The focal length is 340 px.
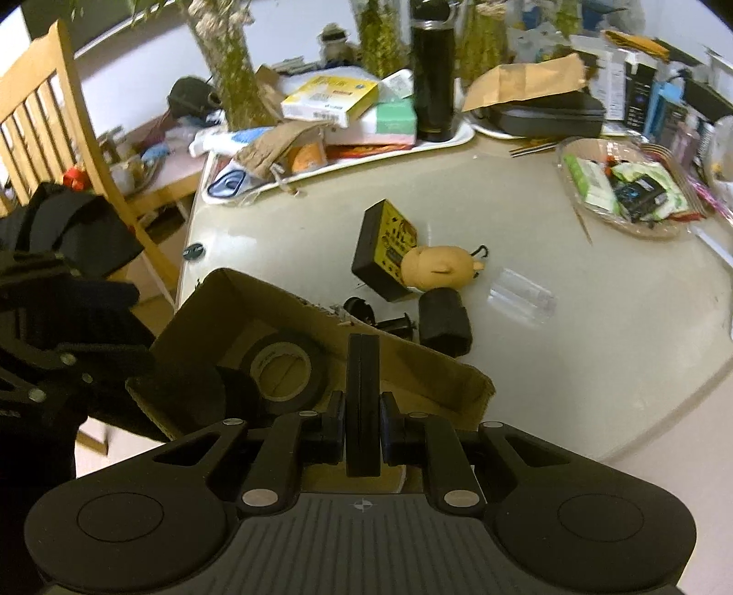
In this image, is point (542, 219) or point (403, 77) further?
point (403, 77)

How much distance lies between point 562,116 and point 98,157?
84.6cm

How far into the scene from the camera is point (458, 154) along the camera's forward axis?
46.2 centimetres

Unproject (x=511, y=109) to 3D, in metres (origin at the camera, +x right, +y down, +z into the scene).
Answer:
(0.222, -0.312, 0.408)

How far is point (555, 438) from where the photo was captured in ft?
0.771

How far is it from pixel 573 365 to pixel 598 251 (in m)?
0.165

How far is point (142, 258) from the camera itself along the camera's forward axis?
65.0 cm

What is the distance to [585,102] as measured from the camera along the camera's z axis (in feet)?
1.278

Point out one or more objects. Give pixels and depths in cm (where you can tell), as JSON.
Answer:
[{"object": "clear plastic case", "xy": [522, 298]}, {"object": "wooden chair", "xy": [69, 133]}, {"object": "box", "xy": [403, 362], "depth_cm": 23.5}]

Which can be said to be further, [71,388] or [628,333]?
[628,333]

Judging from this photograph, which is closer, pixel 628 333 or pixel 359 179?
pixel 628 333

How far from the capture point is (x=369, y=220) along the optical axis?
31.7cm

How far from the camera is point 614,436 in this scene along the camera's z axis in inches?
8.80

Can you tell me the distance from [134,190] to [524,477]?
0.975 meters

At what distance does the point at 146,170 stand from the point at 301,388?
2.824ft

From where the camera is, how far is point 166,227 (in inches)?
32.77

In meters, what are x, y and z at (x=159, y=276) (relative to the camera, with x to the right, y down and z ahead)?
(-0.473, -0.096, 0.694)

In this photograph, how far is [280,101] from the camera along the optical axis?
47.9 centimetres
